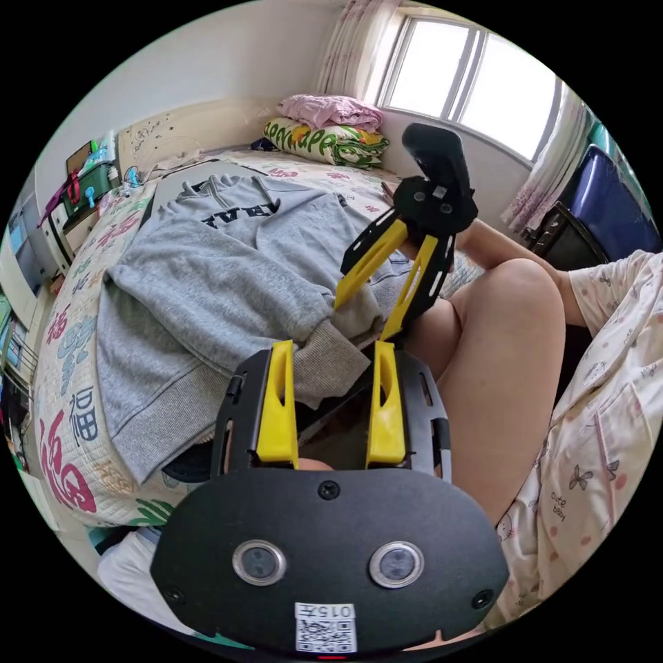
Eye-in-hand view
The spot at x=306, y=170 sits 0.942 m from the camera.
From where the picture was taken, the spot at x=235, y=184 is about 0.563 m away.
The distance of the spot at x=209, y=356 from the spot at x=306, y=170 is about 1.299 m.
